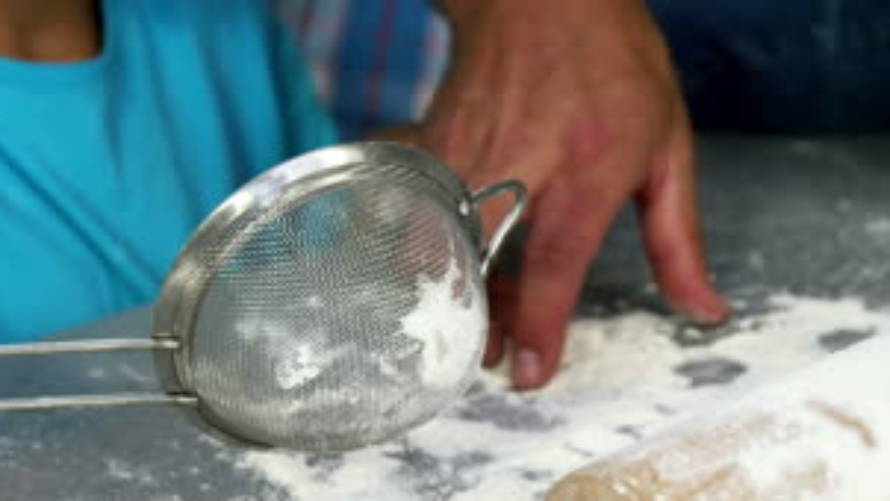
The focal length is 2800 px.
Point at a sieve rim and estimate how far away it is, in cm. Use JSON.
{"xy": [240, 207], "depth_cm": 99.2}
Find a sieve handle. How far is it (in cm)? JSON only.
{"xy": [25, 405], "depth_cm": 94.5}
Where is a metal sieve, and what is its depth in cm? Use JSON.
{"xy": [310, 305], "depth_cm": 101.2}
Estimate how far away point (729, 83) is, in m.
1.509
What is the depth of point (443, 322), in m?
1.029
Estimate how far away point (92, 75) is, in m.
1.310
